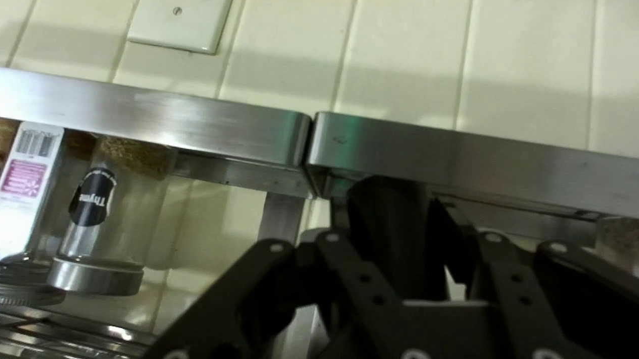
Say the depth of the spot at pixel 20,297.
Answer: 19.3 cm
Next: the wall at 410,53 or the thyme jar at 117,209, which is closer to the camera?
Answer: The thyme jar
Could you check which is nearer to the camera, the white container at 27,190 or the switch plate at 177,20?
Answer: The white container
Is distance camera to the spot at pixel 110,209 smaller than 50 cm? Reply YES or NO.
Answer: YES
